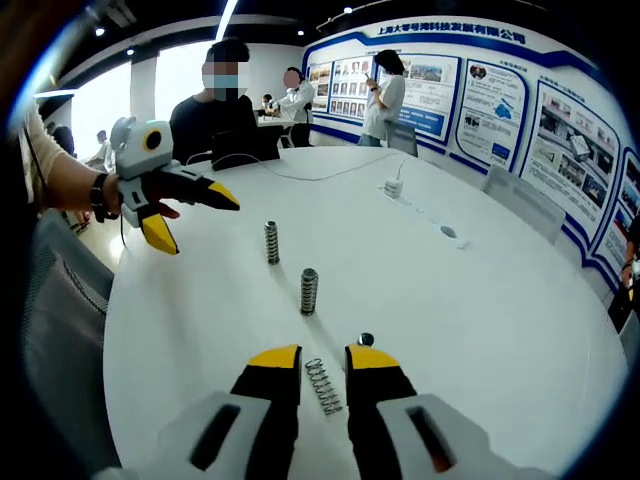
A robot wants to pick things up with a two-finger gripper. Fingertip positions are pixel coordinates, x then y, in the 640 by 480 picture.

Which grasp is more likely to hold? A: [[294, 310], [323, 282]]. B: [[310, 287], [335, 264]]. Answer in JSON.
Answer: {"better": "A", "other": "finger_hits_object"}

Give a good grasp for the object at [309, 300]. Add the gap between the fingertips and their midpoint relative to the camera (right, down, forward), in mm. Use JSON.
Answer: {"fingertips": [[289, 293], [328, 296]], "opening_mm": 37, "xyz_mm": [-14, 45, 196]}

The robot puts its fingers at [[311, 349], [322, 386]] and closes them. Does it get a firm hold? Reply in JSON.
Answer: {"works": true}

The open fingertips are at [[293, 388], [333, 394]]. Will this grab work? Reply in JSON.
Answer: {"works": false, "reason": "misses"}

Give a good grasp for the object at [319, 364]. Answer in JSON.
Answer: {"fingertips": [[298, 343], [337, 392]]}

